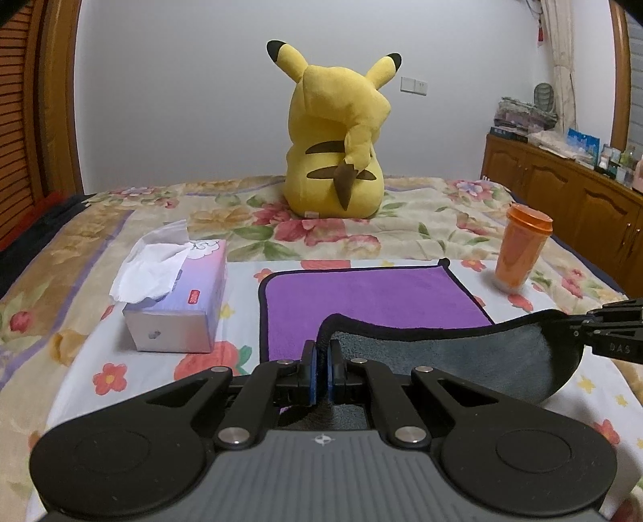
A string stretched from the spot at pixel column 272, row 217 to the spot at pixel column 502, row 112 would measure 179.5 centimeters.
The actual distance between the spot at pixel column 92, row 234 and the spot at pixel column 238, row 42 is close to 132.3 centimeters.
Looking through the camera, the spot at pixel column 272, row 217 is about 68.7 centimeters away.
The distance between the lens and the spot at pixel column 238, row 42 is 115.4 centimeters.
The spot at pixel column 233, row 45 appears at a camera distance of 115.6 centimeters.
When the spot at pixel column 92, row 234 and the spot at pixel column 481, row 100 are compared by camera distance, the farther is the spot at pixel column 481, row 100.
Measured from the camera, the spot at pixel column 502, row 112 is 149.1 centimeters away.
